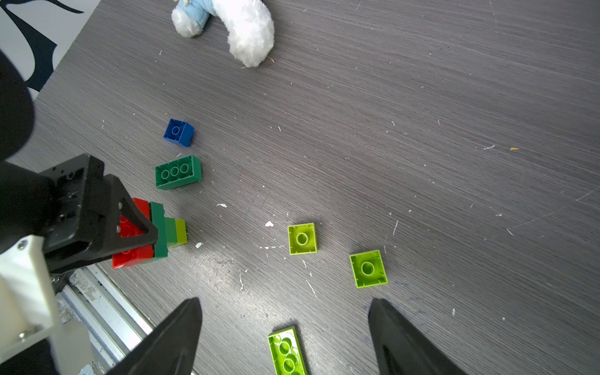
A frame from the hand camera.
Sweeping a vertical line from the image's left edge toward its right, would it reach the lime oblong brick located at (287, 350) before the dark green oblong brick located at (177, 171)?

no

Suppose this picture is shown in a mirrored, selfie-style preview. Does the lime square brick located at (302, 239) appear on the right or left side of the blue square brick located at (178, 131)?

left

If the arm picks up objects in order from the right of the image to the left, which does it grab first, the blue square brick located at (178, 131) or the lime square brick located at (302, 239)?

the lime square brick

